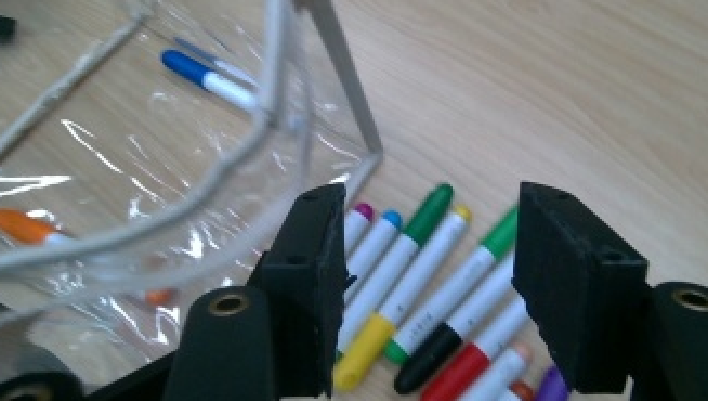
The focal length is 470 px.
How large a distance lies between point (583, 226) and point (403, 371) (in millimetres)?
212

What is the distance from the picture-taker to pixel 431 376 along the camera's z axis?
0.890 ft

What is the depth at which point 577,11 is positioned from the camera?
0.37m

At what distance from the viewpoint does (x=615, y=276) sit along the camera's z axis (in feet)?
0.22

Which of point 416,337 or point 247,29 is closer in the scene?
point 416,337

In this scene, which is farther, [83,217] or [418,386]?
[83,217]

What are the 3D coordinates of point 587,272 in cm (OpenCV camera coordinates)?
(3.6, 1.1, 6.9)

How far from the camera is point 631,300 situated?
0.07 metres

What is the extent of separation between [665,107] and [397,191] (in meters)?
0.21

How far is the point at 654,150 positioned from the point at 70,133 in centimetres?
43.0

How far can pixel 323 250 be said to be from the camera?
3.13 inches

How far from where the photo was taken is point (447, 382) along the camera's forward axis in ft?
0.87

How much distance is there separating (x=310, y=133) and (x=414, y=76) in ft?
0.30

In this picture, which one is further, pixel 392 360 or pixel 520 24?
pixel 520 24

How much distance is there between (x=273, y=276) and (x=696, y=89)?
391 mm

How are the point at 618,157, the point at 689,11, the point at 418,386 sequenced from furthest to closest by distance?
the point at 689,11
the point at 618,157
the point at 418,386

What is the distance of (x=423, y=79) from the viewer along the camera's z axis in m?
0.36

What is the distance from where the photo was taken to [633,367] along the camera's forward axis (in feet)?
0.23

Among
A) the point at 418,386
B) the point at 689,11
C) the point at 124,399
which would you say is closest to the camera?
the point at 124,399

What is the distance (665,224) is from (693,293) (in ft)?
0.93

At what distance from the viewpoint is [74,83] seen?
38.1 centimetres

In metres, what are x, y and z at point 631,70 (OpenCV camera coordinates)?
(0.217, -0.102, 0.348)

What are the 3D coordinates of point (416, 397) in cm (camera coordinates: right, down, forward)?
(3.7, 11.5, 27.6)
